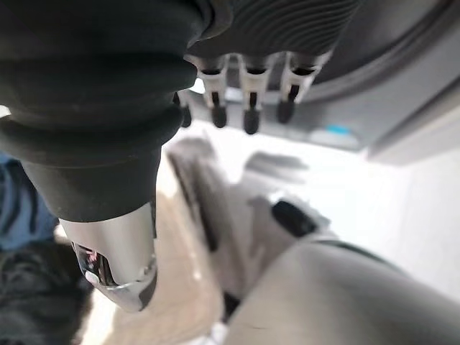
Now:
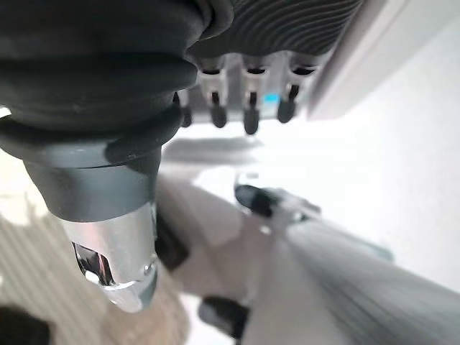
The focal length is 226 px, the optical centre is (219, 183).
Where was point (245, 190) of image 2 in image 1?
[284, 206]
